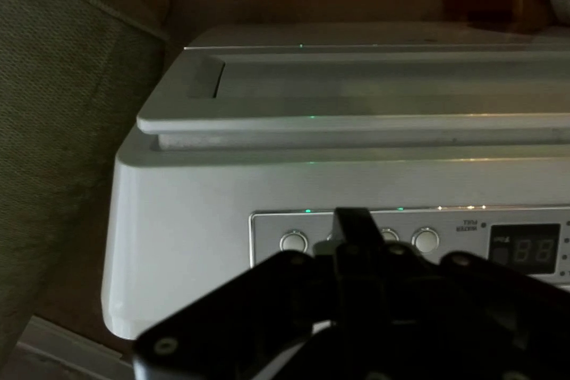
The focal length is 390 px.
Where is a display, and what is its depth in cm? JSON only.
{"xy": [525, 248], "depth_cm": 21.5}
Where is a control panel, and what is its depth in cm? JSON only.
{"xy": [451, 233], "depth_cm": 21.1}
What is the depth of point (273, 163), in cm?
20.0
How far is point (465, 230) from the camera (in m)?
0.211
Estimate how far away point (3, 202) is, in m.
0.346
